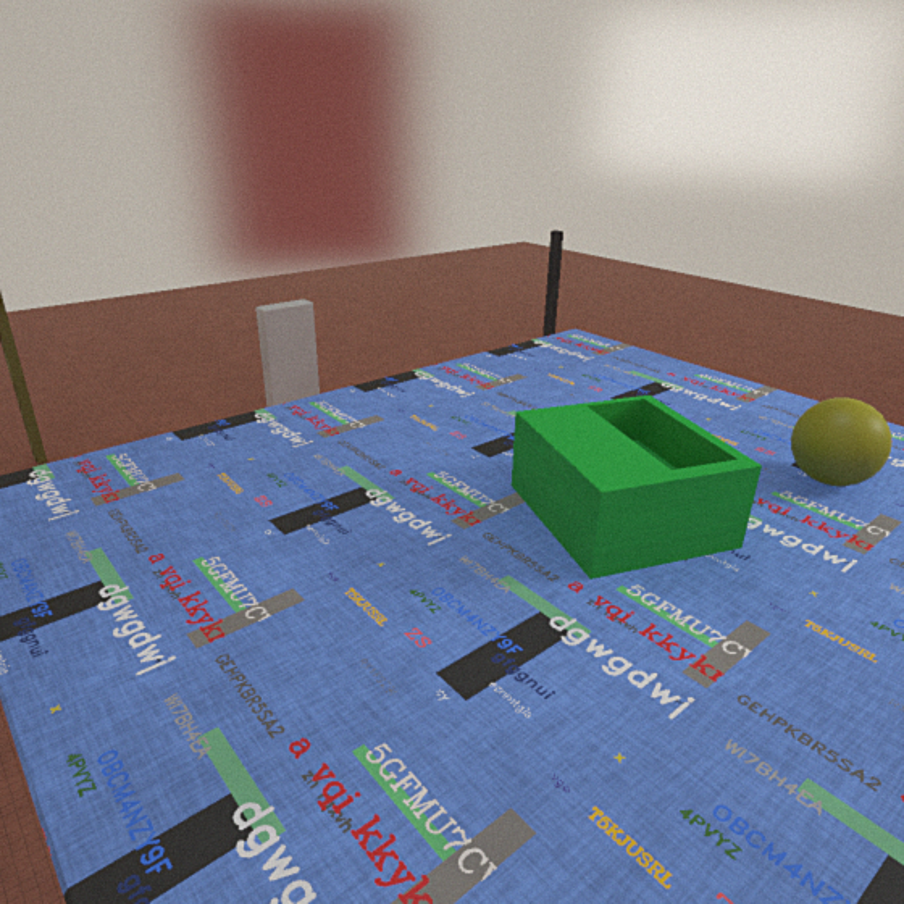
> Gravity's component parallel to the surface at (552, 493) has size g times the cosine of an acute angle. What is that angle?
~0 degrees
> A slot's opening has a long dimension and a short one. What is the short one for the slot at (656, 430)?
~4.9 centimetres
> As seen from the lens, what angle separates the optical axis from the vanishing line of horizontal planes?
~26 degrees
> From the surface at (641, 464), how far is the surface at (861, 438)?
~18.7 centimetres
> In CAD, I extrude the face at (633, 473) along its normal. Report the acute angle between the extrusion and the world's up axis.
~0 degrees
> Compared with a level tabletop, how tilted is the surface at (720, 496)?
~90 degrees
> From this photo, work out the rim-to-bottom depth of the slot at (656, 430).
~3.5 centimetres
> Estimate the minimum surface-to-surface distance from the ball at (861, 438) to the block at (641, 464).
~9.5 centimetres
